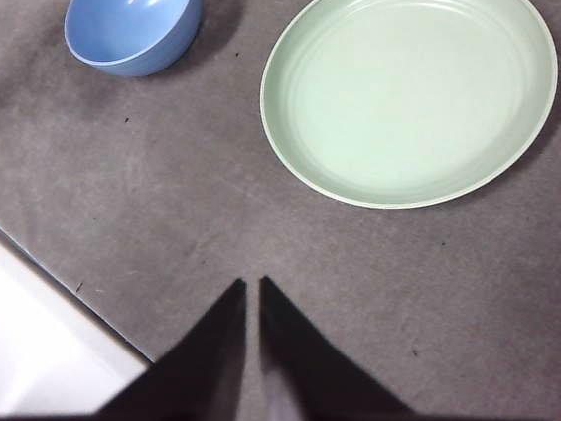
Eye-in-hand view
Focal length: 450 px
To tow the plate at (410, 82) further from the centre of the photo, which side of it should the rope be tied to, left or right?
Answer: Right
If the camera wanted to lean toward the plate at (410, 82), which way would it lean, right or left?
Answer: Right
